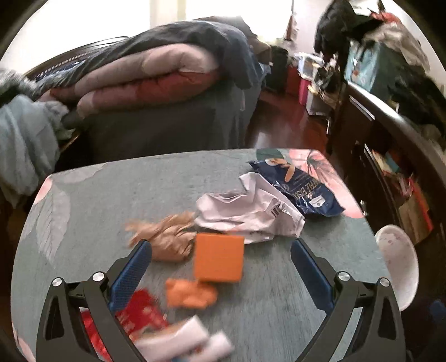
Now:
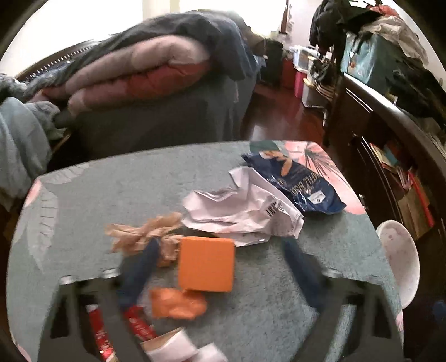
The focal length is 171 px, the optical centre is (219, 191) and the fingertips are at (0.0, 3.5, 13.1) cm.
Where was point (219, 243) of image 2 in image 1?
[231, 239]
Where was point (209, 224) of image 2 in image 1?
[220, 223]
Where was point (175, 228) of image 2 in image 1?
[188, 226]
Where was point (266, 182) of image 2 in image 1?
[272, 187]
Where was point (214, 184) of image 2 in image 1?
[223, 188]
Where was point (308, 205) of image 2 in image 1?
[309, 208]
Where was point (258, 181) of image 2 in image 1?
[264, 185]
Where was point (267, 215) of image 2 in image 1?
[272, 215]
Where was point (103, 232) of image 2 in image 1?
[118, 229]
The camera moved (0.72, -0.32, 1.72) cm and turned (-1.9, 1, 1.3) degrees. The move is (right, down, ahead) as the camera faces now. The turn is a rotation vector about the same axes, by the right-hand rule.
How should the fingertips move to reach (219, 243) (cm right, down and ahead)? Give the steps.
Same point in image 1: (231, 239)
Lens distortion: too large to triangulate
Depth by eye ~ 10.5 cm
Right of the camera = (x - centre x) * depth / focal length = (219 - 219) * 10.5 / 171 = 0.0 cm
Down from the camera = (y - centre y) * depth / focal length = (243 - 191) * 10.5 / 171 = 3.2 cm
From the fingertips = (right, down, depth) - fingertips = (0.0, 3.2, 10.5) - (0.0, 3.5, 13.1) = (0.0, -0.3, -2.6) cm
Between the fingers? yes
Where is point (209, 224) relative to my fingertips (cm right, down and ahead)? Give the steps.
Same point in image 1: (220, 223)
Lens distortion: small
Corrected for the turn = (220, 223) rotated by (1.9, -1, -1.3) degrees = (218, 217)
Disparity in x = 218 - 209 = 9 px, too small to triangulate
Depth by eye ~ 14.4 cm
Right of the camera = (x - centre x) * depth / focal length = (209 - 219) * 14.4 / 171 = -0.8 cm
Down from the camera = (y - centre y) * depth / focal length = (224 - 191) * 14.4 / 171 = 2.8 cm
From the fingertips = (right, down, depth) - fingertips = (-0.8, 2.8, 14.4) - (0.0, 3.5, 13.1) = (-0.8, -0.7, 1.3) cm
Between the fingers? maybe
